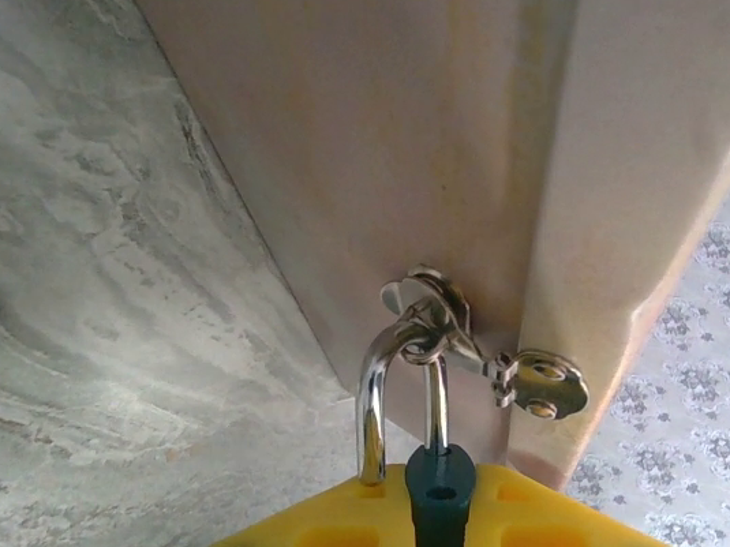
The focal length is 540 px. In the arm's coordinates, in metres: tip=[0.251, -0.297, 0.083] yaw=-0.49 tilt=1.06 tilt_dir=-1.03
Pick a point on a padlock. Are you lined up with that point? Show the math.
Padlock: pixel (441, 538)
Spot straight below the gripper: (174, 321)
Offset right in the picture: about -0.008 m (measured in the arm's xy plane; from this camera angle, the point appears right of the landing spot)
Offset up in the picture: about 0.017 m (measured in the arm's xy plane; from this camera angle, the point appears below the landing spot)
Picture right, in the arm's axes = (cos(yaw), sin(yaw)) = (cos(-0.49), sin(-0.49)) = (0.882, -0.471)
Picture up, in the arm's axes = (-sin(yaw), cos(yaw)) = (0.471, 0.882)
Move = offset right * picture right + offset up * picture up = -0.008 * (0.882, -0.471) + 0.017 * (0.471, 0.882) = (0.001, 0.019) m
Target = tip + move = (0.251, -0.297) + (0.001, 0.019) = (0.252, -0.278) m
Distance to move = sqrt(0.001^2 + 0.019^2) = 0.019 m
Lined up (within 0.02 m)? 0.019 < 0.02, so yes
